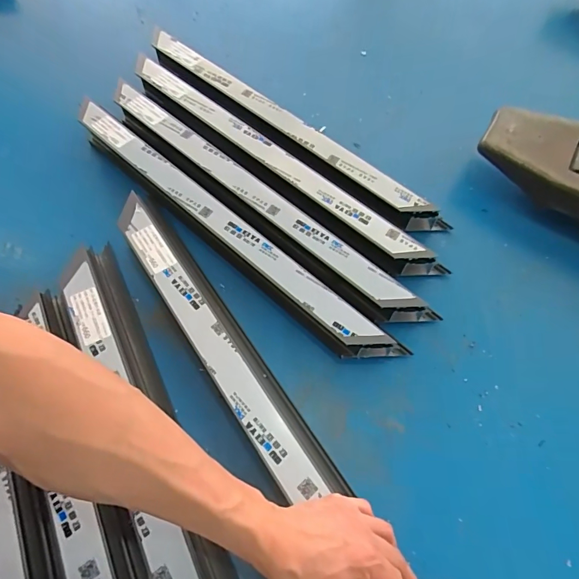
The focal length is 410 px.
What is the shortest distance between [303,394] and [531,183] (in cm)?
44.3

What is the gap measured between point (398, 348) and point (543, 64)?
98.3 cm

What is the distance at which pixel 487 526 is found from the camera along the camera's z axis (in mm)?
441

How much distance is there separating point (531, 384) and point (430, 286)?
17.0cm

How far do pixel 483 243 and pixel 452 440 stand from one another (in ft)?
0.94

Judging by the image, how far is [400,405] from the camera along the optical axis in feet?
1.60

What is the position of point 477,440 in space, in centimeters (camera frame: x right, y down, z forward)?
(21.6, 17.3, 47.5)

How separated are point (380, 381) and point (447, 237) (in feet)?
0.82

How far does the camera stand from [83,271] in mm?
515

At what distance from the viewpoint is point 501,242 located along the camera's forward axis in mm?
598

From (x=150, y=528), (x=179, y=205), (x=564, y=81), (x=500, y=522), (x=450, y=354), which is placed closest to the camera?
(x=150, y=528)

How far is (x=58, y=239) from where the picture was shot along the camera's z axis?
0.80m

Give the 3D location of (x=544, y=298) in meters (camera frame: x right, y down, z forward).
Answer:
(0.344, 0.012, 0.559)

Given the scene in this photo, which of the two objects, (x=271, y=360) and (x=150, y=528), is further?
(x=271, y=360)

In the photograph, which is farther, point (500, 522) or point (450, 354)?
point (450, 354)

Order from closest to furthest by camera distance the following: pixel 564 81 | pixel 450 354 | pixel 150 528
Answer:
pixel 150 528, pixel 450 354, pixel 564 81

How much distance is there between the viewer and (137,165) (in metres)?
0.59

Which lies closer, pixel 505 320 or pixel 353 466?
pixel 353 466

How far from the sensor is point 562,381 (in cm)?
51.0

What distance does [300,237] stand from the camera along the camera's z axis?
0.54 metres

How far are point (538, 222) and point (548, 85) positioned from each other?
726 millimetres

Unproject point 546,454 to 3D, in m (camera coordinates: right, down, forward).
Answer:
(0.292, 0.188, 0.471)

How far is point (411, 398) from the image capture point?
19.35 inches
